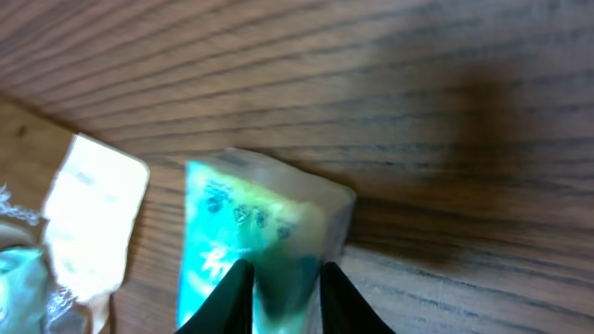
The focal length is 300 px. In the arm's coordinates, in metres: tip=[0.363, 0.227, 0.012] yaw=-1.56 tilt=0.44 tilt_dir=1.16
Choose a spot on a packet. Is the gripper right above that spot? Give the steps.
Packet: pixel (269, 211)
Going straight down, the gripper lands at: (293, 275)
Gap right in the picture ≈ -0.005 m
Gap up in the picture ≈ 0.023 m
Picture right, in the arm's axes = (cos(yaw), sin(yaw)) = (cos(-1.56), sin(-1.56)) = (0.011, -1.000)
Picture up, in the arm's axes = (-sin(yaw), cos(yaw)) = (1.000, 0.011)
Move = gap right × picture right + gap up × picture up = -0.005 × (0.011, -1.000) + 0.023 × (1.000, 0.011) = (0.023, 0.005) m
New position = tip + move = (0.363, 0.227) + (0.023, 0.005) = (0.386, 0.232) m
Distance to move = √(0.023² + 0.005²) = 0.024 m
Lined up (within 0.02 m)? 0.024 ≥ 0.02, so no
